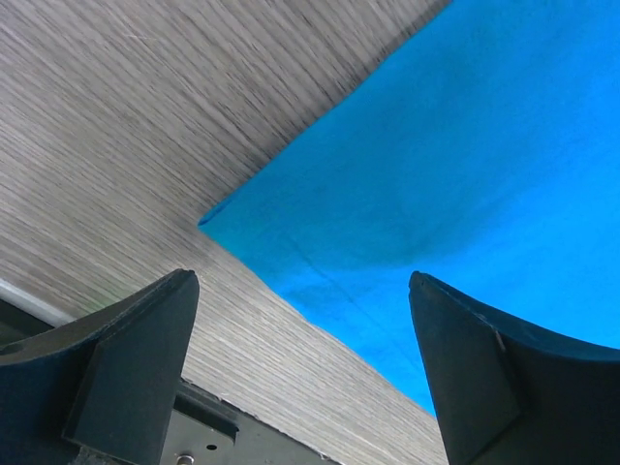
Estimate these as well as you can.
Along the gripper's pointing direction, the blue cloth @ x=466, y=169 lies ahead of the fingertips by 2.6 centimetres.
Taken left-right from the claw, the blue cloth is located 6.1 centimetres right.
